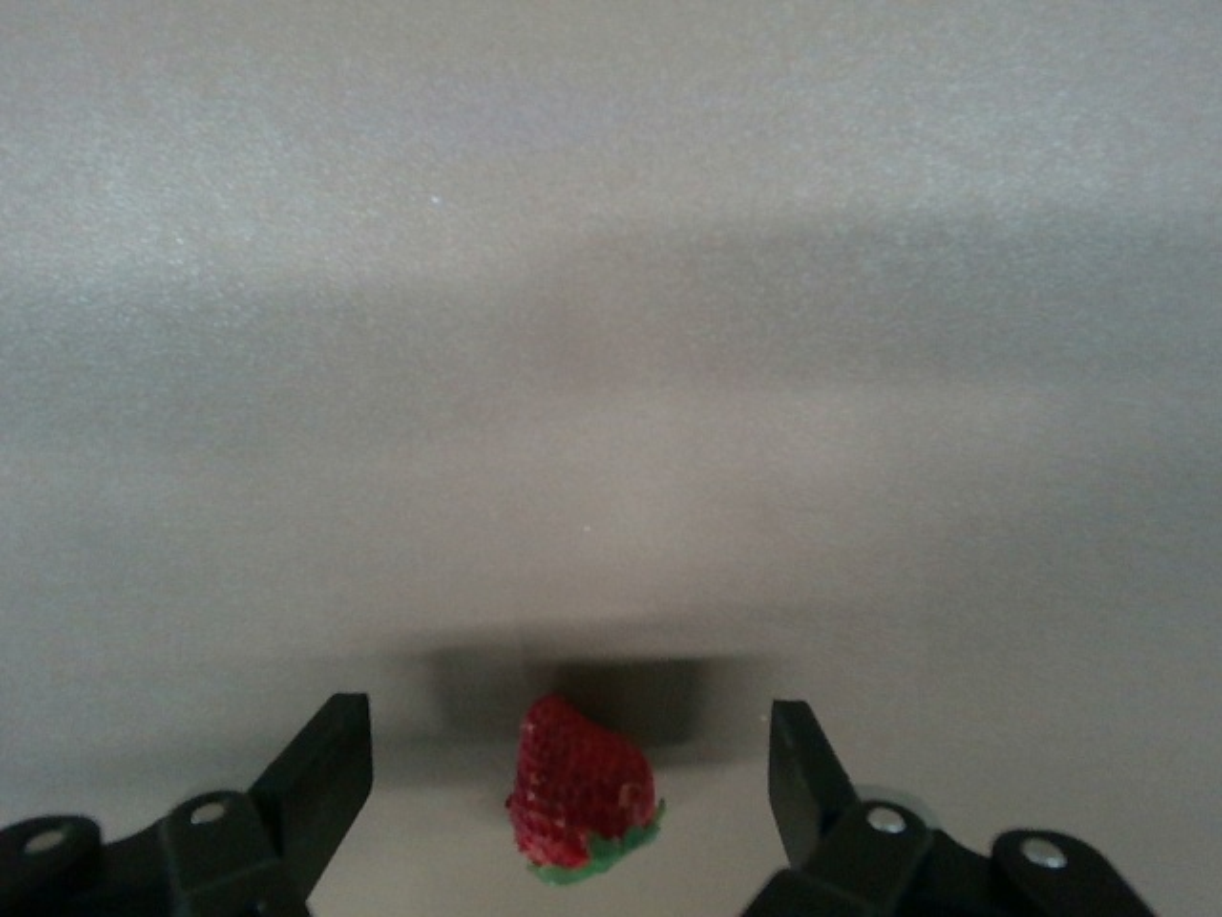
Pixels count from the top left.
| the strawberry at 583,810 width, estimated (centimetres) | 3.0 |
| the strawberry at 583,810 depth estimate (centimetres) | 14.5 |
